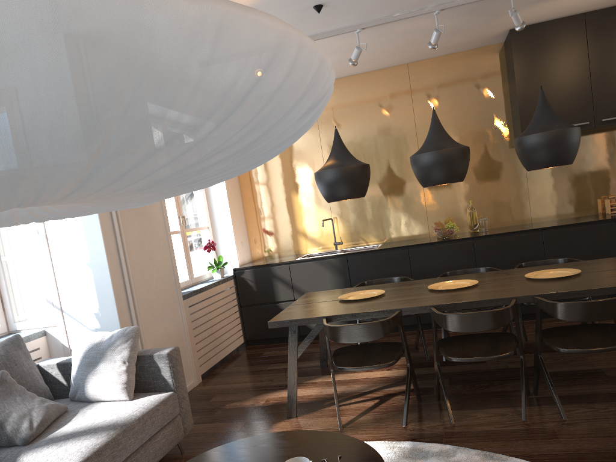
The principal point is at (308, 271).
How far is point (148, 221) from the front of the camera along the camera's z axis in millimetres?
4304

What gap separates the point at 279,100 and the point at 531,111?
4944mm

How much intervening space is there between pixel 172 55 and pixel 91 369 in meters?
2.94

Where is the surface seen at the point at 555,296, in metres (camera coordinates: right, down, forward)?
(1.46, 0.15, 3.14)

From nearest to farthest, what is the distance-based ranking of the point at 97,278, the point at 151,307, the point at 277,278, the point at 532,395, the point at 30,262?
the point at 532,395 < the point at 97,278 < the point at 151,307 < the point at 277,278 < the point at 30,262

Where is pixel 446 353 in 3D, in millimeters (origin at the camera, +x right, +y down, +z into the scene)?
(837, 500, 3227)

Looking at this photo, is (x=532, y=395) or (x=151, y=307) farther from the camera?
(x=151, y=307)

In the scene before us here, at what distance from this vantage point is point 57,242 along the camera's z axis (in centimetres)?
380

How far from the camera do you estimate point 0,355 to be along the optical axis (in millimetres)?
3156

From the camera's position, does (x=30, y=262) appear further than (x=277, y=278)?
Yes

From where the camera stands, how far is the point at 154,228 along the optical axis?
14.4ft

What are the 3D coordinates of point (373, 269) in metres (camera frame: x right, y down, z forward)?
(0.67, -0.02, 5.45)

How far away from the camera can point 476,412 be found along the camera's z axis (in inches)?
128

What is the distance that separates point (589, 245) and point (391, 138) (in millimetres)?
2302

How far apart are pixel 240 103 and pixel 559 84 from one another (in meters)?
5.13

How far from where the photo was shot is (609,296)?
4006mm

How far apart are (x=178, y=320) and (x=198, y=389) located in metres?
0.62

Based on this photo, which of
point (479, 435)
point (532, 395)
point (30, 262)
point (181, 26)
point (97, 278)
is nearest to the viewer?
point (181, 26)

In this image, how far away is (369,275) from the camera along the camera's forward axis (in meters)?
5.47

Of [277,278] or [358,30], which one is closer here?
[358,30]

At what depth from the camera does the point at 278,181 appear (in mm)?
6278

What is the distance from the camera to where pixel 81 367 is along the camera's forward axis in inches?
127

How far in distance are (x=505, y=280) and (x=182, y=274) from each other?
2265 cm
